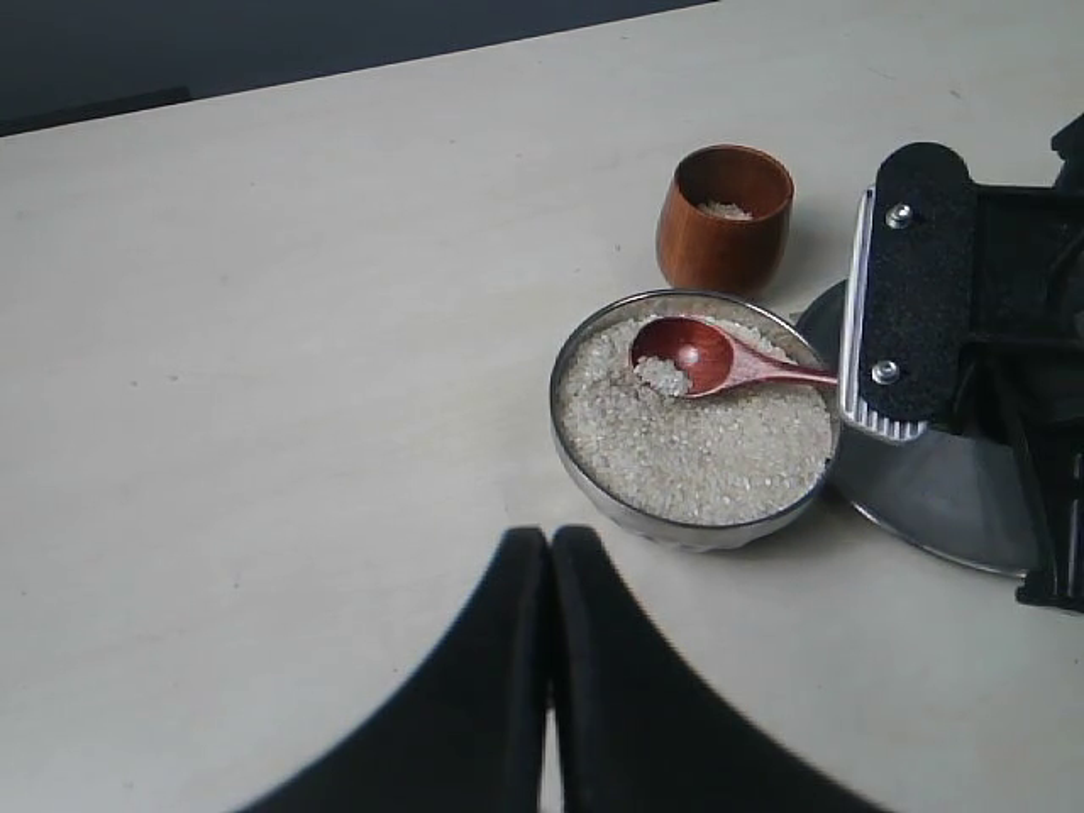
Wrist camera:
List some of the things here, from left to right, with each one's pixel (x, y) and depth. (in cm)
- brown cup: [696, 249]; 47.0 cm
- metal bowl: [700, 537]; 36.3 cm
- dark gray plate: [961, 500]; 42.5 cm

